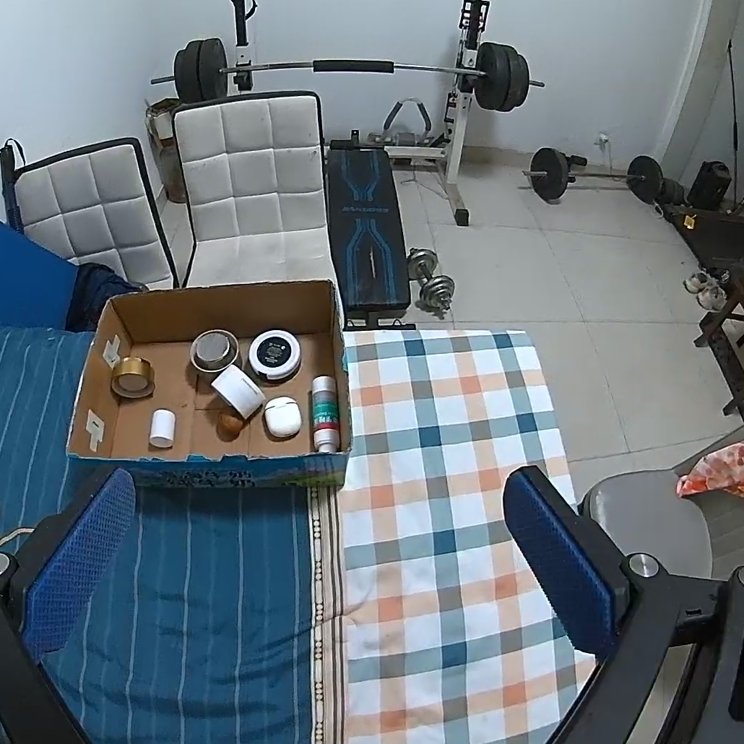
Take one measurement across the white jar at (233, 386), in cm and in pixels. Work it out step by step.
Real size ≈ 5.7 cm
Opposite edges: (220, 373), (257, 410)
Size in pixels = √((257 - 220)² + (410 - 373)²) = 52 px
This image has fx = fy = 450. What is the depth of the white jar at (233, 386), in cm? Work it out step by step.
Distance from the camera = focal length × real size / size in pixels = 450 × 5.7 / 52 = 49.3 cm
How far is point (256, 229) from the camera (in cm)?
111.4
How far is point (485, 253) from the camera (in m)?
1.650
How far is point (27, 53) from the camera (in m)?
0.718
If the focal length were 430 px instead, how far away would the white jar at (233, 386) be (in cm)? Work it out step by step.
Distance from the camera = focal length × real size / size in pixels = 430 × 5.7 / 52 = 47.1 cm
